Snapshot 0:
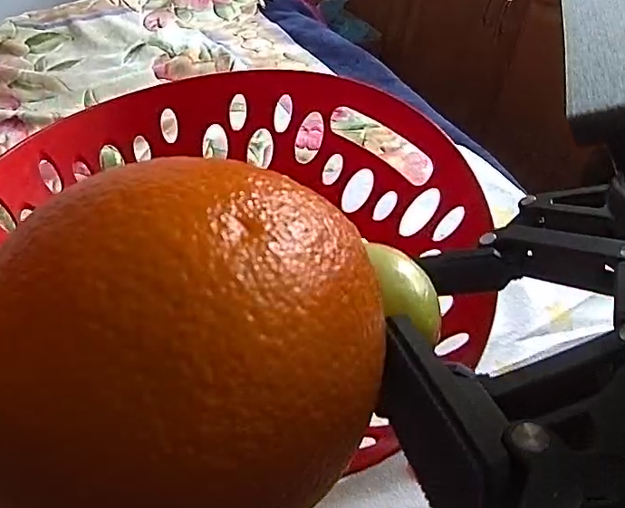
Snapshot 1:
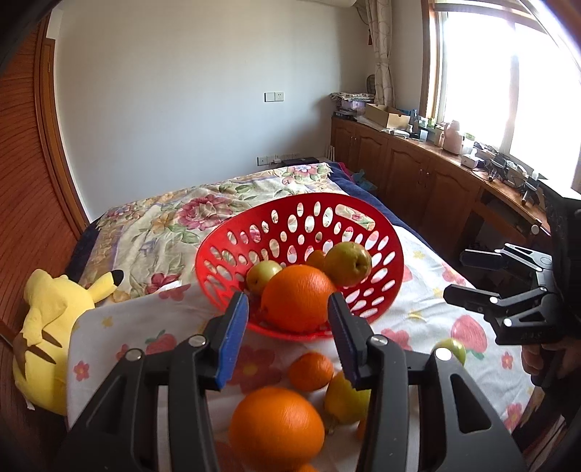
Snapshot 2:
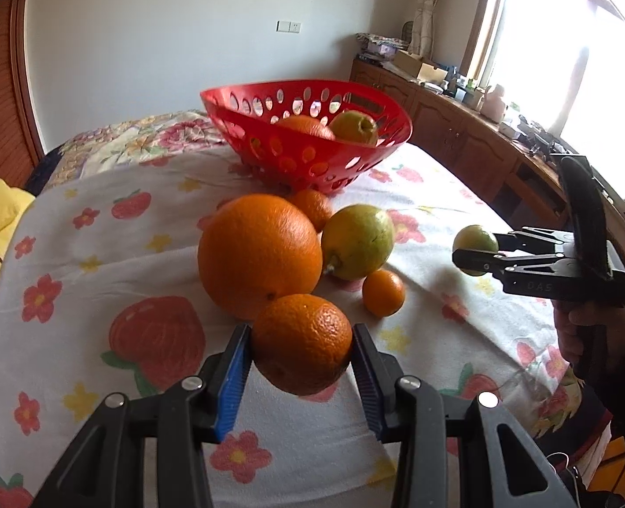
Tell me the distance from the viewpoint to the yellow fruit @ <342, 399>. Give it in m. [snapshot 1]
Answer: 0.157
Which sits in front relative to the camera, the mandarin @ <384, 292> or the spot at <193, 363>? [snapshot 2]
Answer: spot at <193, 363>
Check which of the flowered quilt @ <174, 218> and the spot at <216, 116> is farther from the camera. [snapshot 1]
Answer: spot at <216, 116>
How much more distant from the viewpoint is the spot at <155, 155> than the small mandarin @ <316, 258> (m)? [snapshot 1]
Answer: 1.237
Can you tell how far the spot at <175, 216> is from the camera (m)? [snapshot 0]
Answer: 0.083
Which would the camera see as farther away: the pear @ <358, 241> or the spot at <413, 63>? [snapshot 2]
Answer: spot at <413, 63>
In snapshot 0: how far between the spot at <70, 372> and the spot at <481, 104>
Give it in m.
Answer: 1.567
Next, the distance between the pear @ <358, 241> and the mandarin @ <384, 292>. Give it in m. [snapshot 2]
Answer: 0.042
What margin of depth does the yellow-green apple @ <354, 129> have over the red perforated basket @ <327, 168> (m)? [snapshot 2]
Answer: 0.044
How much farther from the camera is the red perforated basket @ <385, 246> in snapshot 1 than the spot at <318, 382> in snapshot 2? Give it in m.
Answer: 0.170
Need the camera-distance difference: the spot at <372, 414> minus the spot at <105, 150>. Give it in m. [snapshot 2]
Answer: -0.669
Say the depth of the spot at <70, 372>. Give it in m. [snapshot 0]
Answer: 0.071
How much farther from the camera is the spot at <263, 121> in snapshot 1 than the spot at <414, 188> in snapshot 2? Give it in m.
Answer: 1.381
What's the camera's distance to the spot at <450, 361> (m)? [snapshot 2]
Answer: 0.187
